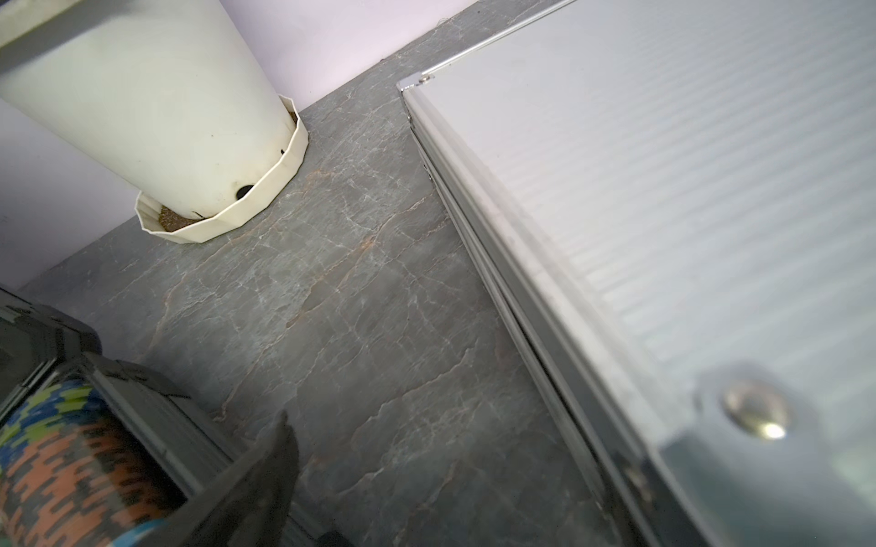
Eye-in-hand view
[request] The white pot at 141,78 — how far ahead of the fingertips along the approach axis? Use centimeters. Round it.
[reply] The white pot at 141,78 is 15 cm ahead.
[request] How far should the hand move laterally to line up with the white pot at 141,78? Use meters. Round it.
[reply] Just about 0.18 m to the left.
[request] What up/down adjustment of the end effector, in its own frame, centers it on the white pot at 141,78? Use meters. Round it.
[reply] The gripper should go 0.10 m up.
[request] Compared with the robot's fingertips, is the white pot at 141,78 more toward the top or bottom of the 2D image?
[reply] The white pot at 141,78 is nearer the top of the 2D image than the robot's fingertips.
